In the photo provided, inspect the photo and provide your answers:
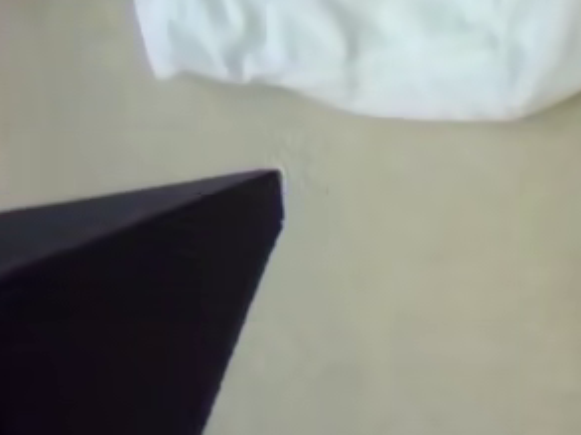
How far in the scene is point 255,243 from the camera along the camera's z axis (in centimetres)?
10.8

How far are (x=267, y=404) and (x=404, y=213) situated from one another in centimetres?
13.0

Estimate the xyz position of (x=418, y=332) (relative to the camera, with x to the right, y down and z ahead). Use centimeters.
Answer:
(4.4, 4.2, 24.2)

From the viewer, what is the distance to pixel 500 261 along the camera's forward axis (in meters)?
0.212

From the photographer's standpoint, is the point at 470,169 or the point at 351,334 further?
the point at 351,334

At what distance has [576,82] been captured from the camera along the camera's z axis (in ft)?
0.561

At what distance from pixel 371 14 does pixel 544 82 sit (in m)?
0.061

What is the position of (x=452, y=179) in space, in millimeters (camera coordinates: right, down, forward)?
(51, -12, 212)

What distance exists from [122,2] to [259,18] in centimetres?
8.7

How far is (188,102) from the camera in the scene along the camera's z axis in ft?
0.903

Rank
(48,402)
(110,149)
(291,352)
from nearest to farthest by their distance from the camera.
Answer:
(48,402) < (291,352) < (110,149)

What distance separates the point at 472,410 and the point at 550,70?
0.432 ft

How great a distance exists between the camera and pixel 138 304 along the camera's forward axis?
0.080 m

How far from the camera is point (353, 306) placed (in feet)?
0.840

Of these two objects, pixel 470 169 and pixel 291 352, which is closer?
pixel 470 169

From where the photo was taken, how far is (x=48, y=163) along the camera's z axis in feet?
1.185

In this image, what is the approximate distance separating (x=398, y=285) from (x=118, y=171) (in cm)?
14.9

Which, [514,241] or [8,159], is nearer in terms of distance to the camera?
[514,241]

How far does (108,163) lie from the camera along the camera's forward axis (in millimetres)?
323

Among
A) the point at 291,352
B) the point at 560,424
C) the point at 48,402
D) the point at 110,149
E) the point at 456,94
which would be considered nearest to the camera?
the point at 48,402

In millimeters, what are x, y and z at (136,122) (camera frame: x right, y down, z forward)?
(-69, -39, 300)

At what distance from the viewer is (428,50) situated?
7.78 inches

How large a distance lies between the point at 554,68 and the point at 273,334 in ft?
0.548
